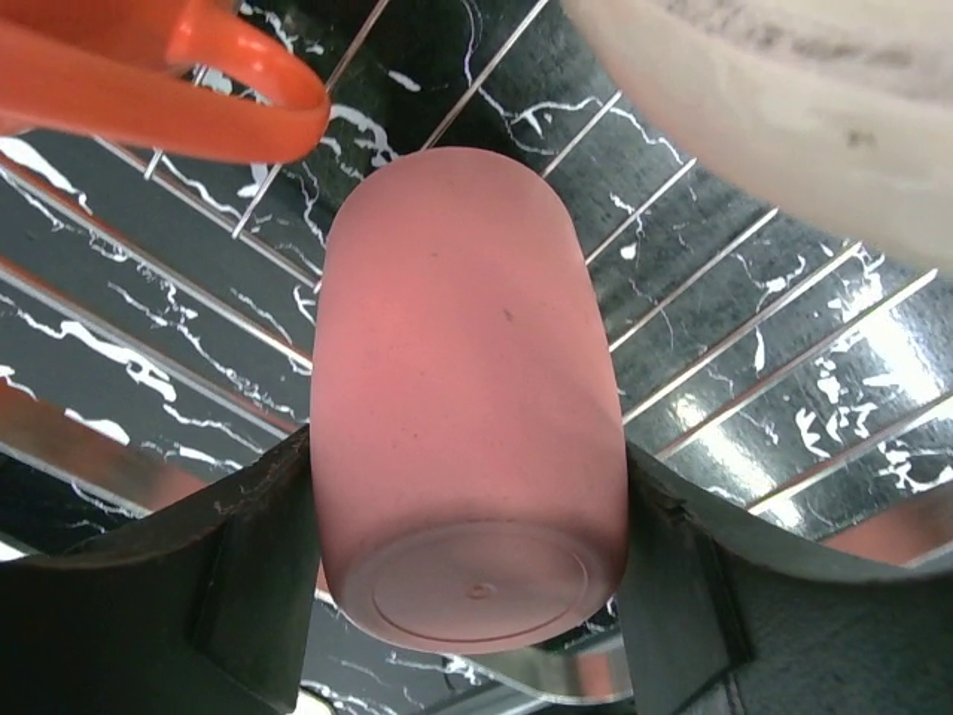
If the orange-red mug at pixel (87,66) gets towed away from the middle of the image, which side goes last, left or right?
right
In a mirrored copy of the camera image, which side of the orange-red mug would the pink cup appear on: right or left?
left
